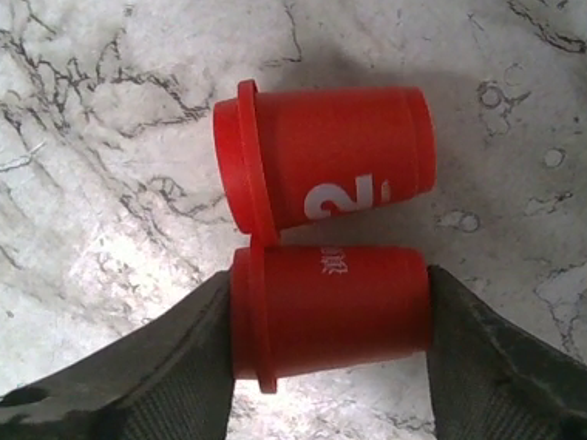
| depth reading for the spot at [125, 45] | 155 mm |
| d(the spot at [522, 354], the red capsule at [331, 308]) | 45 mm |
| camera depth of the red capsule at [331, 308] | 127 mm |
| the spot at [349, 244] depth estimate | 153 mm |
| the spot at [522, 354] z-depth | 90 mm |
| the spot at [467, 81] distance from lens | 140 mm |
